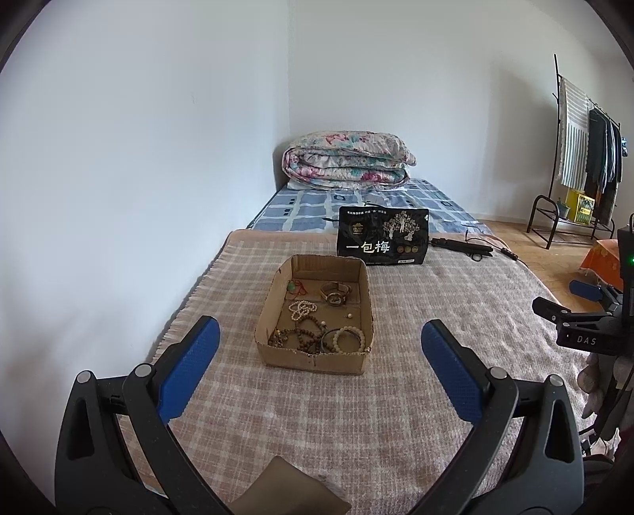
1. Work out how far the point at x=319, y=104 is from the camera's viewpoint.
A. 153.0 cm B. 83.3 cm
A
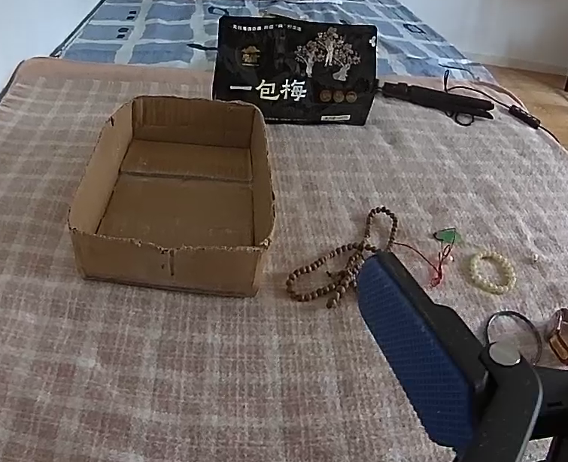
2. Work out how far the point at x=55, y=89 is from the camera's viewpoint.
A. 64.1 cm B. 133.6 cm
A
